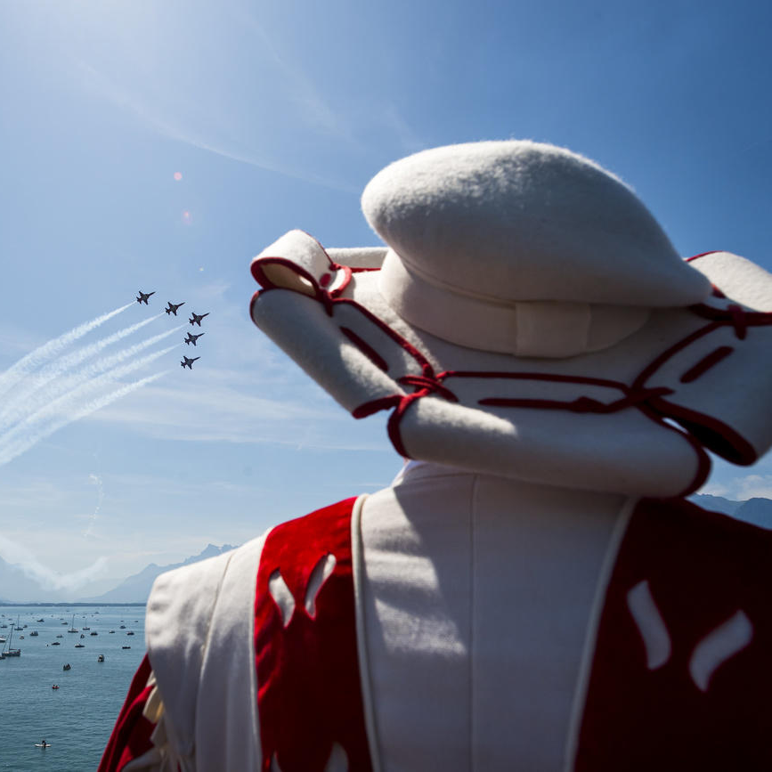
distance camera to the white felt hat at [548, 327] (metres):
0.516
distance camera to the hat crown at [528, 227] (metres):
0.486
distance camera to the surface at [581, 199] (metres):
0.498
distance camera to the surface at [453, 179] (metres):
0.513
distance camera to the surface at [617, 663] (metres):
0.450
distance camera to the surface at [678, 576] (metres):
0.460
